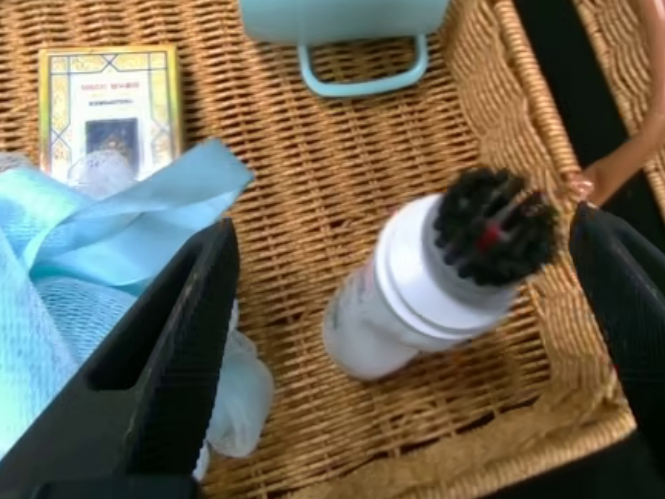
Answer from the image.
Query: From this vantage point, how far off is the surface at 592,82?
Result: 0.294 m
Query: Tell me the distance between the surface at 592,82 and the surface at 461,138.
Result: 0.103 m
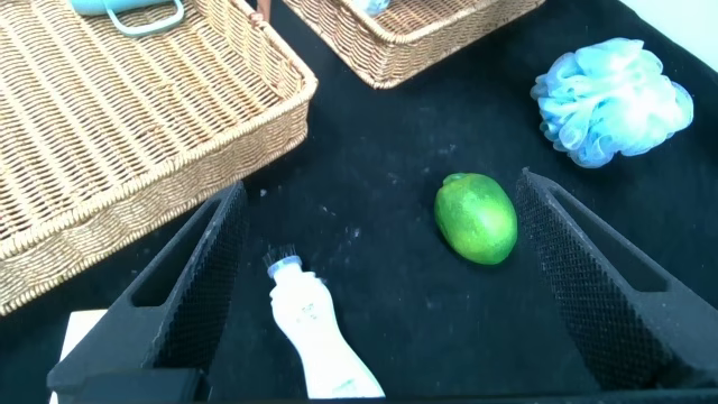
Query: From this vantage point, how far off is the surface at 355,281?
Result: 0.302 m
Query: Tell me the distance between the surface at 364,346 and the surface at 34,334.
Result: 0.227 m
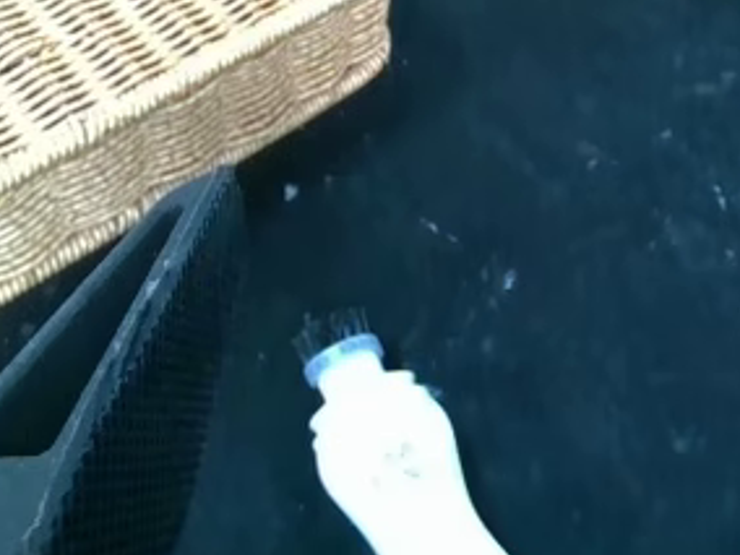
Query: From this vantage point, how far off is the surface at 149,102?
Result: 0.268 m
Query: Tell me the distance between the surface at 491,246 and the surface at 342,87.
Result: 0.089 m
